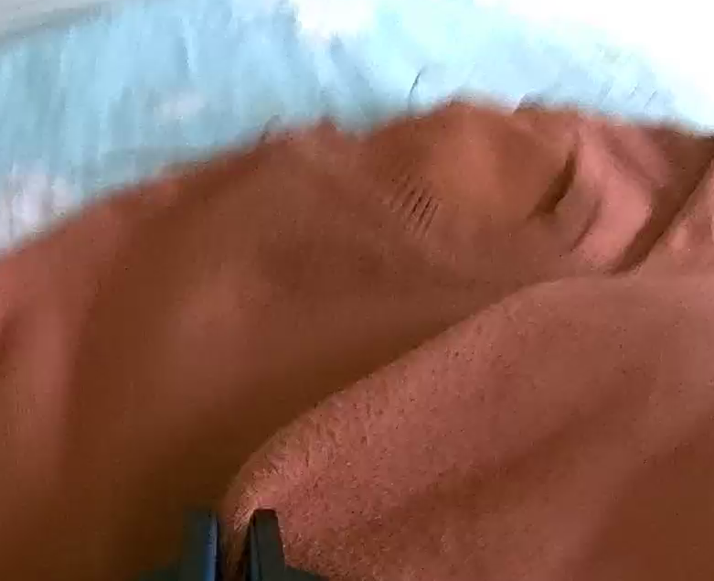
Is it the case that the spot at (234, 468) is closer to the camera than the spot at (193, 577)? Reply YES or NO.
NO
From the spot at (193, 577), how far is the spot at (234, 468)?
~65 millimeters
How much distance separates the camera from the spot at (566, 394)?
Looks like 184 millimeters.
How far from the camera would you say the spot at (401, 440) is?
Looks like 159 millimeters.
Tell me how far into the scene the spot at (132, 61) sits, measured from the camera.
Maybe 286 millimeters.
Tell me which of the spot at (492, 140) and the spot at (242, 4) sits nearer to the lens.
The spot at (492, 140).
